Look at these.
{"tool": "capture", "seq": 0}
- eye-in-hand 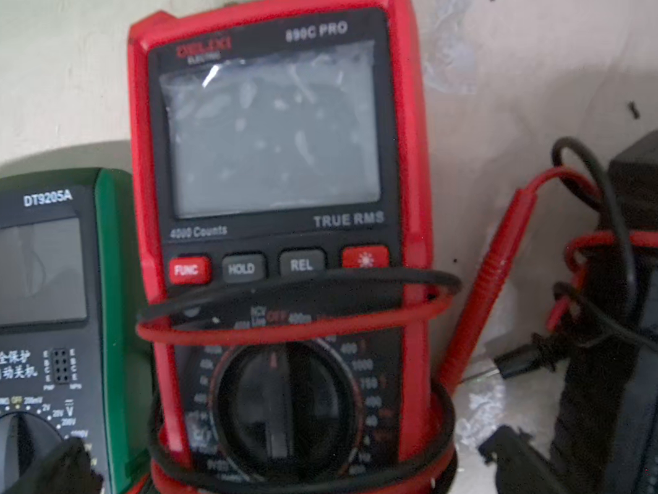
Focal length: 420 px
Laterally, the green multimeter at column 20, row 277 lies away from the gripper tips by 10.2 cm to the left.
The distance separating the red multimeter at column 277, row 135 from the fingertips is 7.4 cm.
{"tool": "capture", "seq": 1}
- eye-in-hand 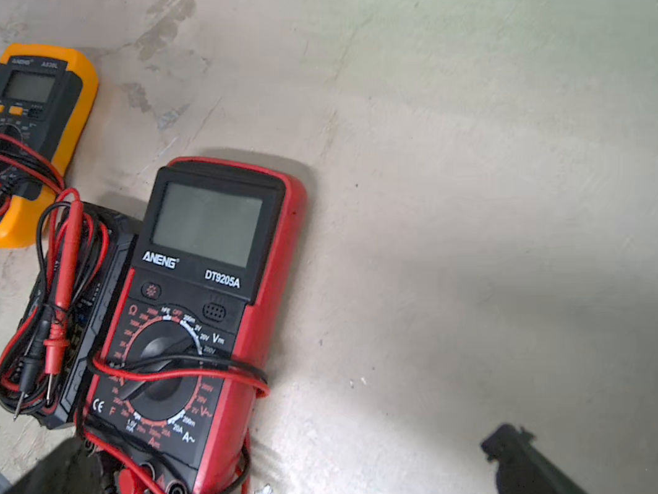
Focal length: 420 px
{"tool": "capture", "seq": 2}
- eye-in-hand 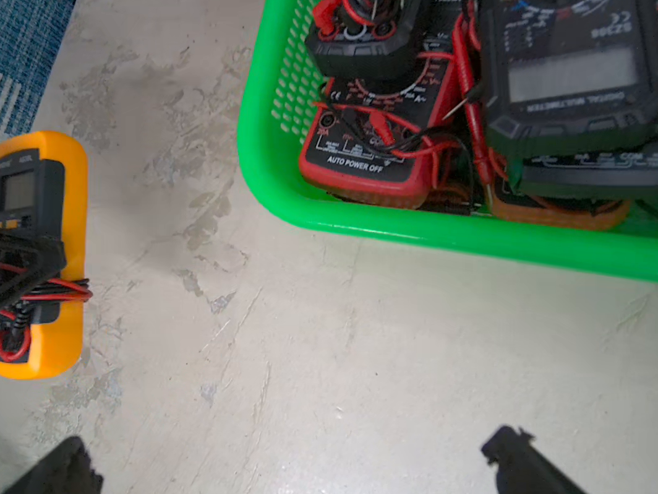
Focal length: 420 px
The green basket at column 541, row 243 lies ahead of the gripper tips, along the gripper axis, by 10.9 cm.
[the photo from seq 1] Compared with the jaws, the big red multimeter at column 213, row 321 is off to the left.
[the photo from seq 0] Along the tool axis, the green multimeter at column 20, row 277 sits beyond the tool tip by 6.8 cm.
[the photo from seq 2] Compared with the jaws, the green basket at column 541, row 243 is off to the right.
